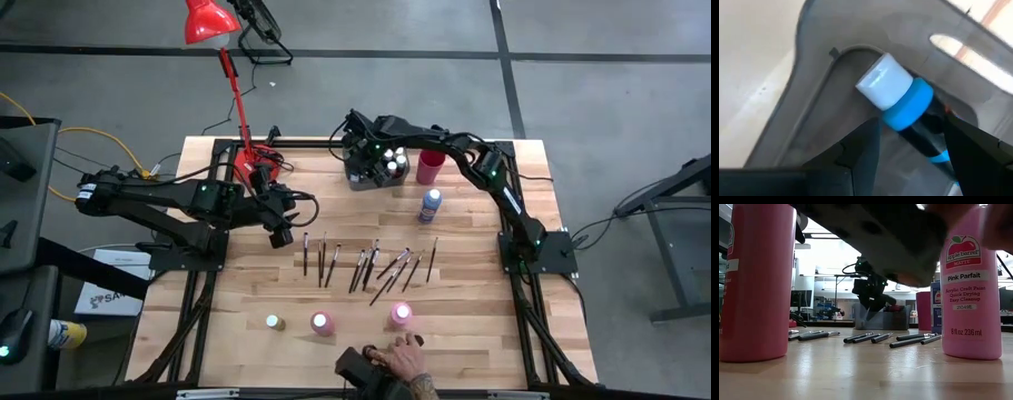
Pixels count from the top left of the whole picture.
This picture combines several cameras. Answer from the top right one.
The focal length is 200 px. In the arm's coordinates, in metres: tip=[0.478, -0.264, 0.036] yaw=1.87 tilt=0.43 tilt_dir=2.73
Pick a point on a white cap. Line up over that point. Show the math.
White cap: pixel (893, 91)
Spot straight below the gripper: (913, 121)
Gap right in the image ≈ -0.011 m
Gap up in the image ≈ 0.016 m
Image right, in the arm's axes = (cos(yaw), sin(yaw)) = (cos(1.87), sin(1.87)) = (-0.295, 0.956)
Image up, in the arm's axes = (-sin(yaw), cos(yaw)) = (-0.956, -0.295)
Move = gap right × image right + gap up × image up = -0.011 × (-0.295, 0.956) + 0.016 × (-0.956, -0.295) = (-0.012, -0.015) m
Goal = tip + move = (0.478, -0.264) + (-0.012, -0.015) = (0.466, -0.279) m
Length of the move = √((-0.012)² + (-0.015)²) = 0.019 m
Lined up before the move (within 0.02 m)? 0.019 < 0.02, so yes
